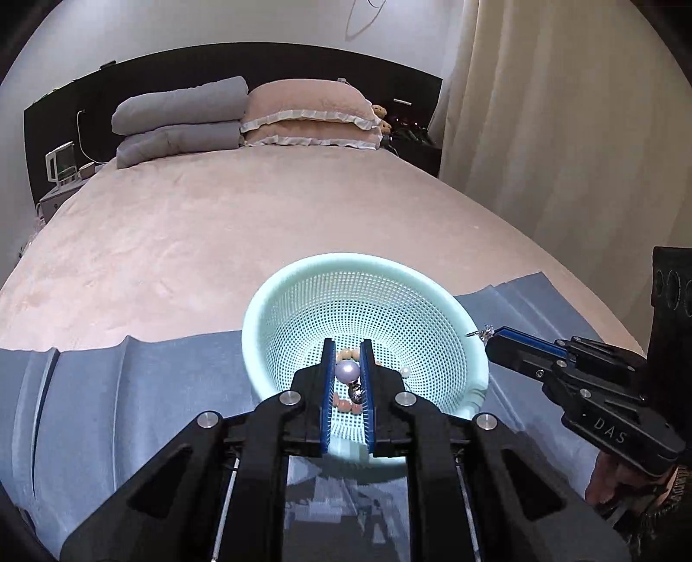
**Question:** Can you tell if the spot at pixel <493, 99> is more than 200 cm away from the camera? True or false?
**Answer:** false

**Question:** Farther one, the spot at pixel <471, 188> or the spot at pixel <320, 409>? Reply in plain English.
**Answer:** The spot at pixel <471, 188> is deeper.

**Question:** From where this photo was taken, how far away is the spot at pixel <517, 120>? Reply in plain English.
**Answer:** 94.6 cm from the camera.

